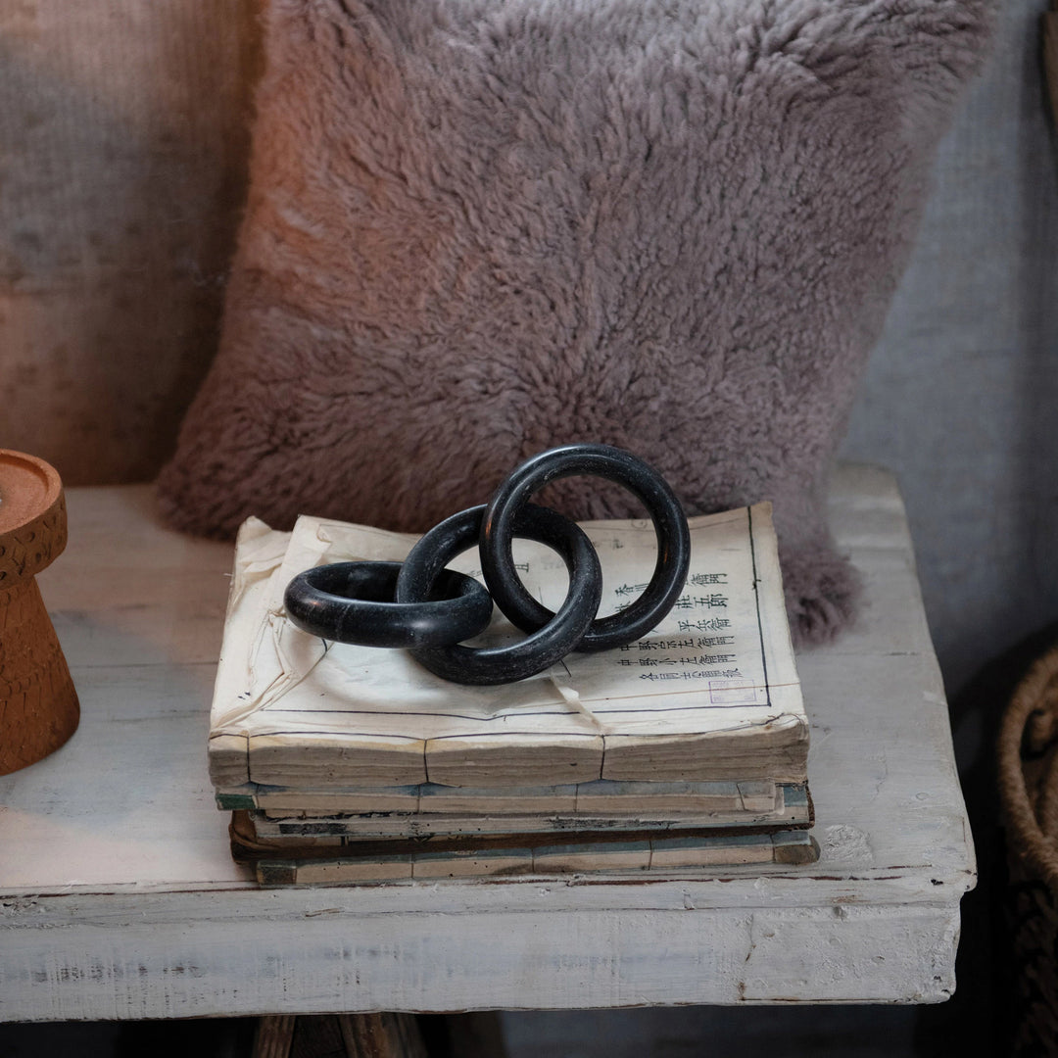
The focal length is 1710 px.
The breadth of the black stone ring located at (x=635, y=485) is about 88 millimetres.
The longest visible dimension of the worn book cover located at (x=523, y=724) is 238 millimetres.
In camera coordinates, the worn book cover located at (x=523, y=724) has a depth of 691 millimetres.
